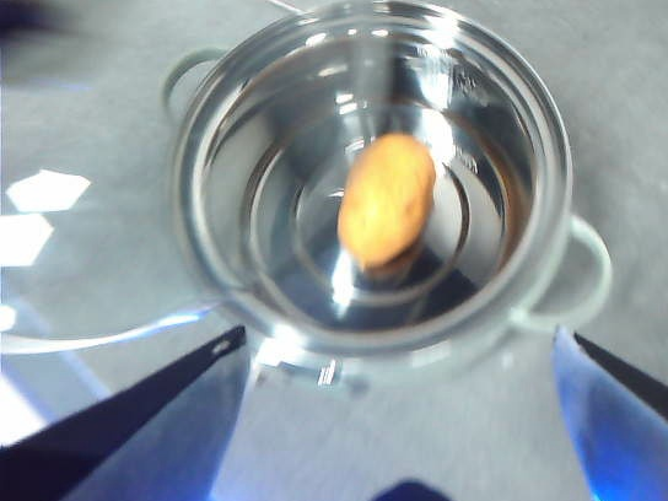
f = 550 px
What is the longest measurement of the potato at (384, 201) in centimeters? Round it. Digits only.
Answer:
9
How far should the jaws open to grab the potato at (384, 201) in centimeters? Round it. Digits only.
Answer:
6
